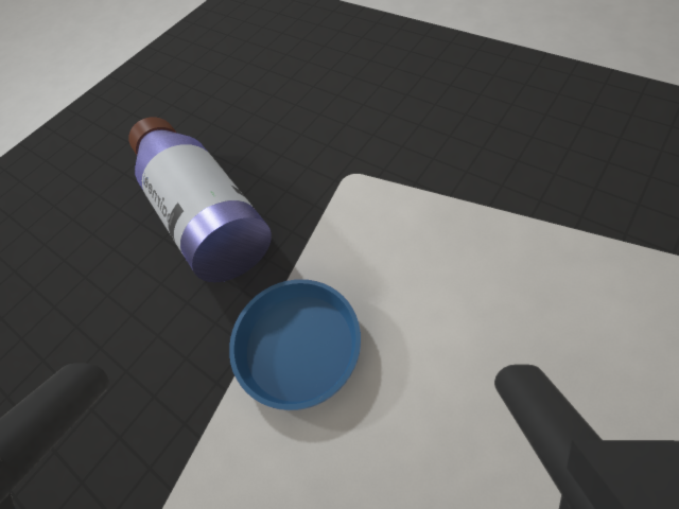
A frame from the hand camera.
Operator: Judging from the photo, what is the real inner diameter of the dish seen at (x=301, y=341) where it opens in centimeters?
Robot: 6 cm
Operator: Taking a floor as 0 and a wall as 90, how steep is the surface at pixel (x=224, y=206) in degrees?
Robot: 24 deg
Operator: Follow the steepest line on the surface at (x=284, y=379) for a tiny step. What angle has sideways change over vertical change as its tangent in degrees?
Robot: 90 deg
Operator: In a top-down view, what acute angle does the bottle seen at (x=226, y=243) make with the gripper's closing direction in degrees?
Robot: 53 deg
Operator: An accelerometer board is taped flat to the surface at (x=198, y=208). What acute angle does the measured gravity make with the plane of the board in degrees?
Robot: 85 deg
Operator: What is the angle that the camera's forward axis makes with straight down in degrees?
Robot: 31 deg
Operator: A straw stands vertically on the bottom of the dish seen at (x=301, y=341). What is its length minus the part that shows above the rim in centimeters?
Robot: 1 cm
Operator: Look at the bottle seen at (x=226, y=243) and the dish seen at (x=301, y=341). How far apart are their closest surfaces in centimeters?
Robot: 3 cm
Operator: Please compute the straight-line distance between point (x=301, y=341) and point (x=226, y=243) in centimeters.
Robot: 6 cm
